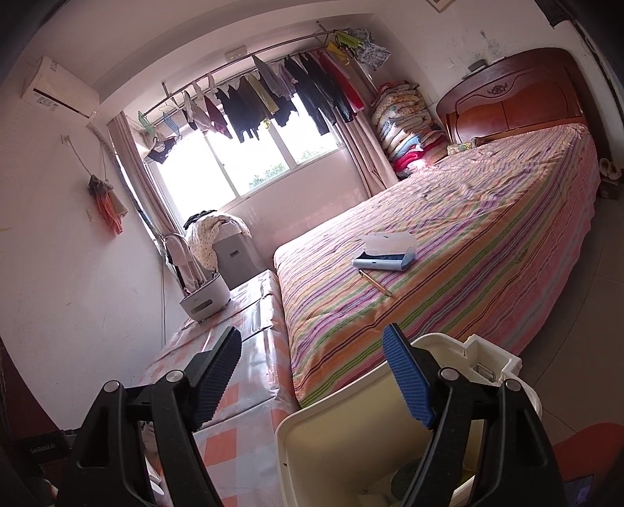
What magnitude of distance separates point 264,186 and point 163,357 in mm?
2396

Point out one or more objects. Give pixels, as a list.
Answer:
- rail (231,63)
- wide window (250,156)
- air conditioner (59,88)

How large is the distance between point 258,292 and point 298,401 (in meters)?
0.56

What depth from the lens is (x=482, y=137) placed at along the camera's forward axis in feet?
4.68

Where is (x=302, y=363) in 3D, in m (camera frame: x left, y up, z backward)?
(0.016, -0.159, -0.368)

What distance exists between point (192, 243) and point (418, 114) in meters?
2.72

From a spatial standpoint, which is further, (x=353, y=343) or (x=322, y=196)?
(x=322, y=196)

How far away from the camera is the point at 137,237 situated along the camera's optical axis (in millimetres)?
1373

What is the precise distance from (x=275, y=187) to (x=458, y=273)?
2683mm

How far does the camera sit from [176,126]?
1.94 metres

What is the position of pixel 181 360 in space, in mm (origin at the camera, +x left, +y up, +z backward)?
(390, -284, -598)

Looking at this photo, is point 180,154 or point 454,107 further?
point 180,154

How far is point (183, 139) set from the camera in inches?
81.21

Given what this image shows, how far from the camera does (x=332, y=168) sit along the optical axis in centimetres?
283.9

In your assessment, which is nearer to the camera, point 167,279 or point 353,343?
point 353,343

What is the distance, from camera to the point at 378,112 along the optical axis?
235.7 cm

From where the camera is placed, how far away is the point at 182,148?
7.939ft

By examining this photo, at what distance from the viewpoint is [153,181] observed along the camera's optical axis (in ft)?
5.49
